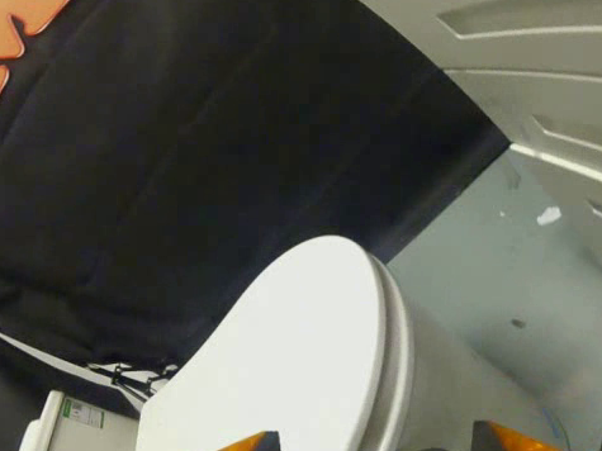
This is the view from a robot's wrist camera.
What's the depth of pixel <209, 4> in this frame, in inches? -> roughly 32.6 in
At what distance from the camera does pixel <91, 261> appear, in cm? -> roughly 111.1 cm
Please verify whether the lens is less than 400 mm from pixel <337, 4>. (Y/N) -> N
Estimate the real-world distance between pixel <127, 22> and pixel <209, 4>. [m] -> roughly 0.208 m
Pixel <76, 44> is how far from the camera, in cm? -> roughly 80.5 cm
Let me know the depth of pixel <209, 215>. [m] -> roughly 1.114 m
